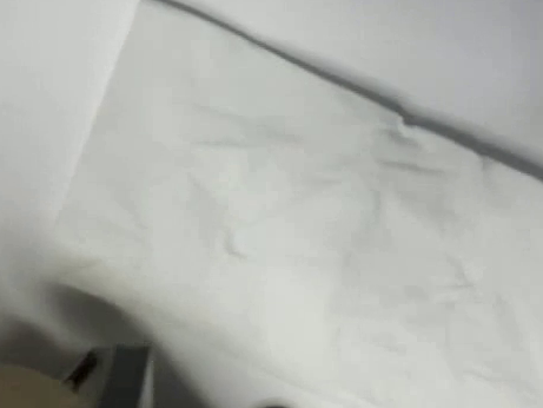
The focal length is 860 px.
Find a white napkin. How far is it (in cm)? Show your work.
Position in the image: (285, 224)
Edge pixels: (303, 386), (422, 129)
Size in the image = √((422 - 303)² + (386 - 129)²) = 283 px
True size ≈ 10.5 cm
Depth = focal length · true size / size in the image = 860 · 10.5 / 283 = 31.9 cm
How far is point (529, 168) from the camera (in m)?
0.284
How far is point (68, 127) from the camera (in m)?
0.311
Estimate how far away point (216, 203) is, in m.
0.310
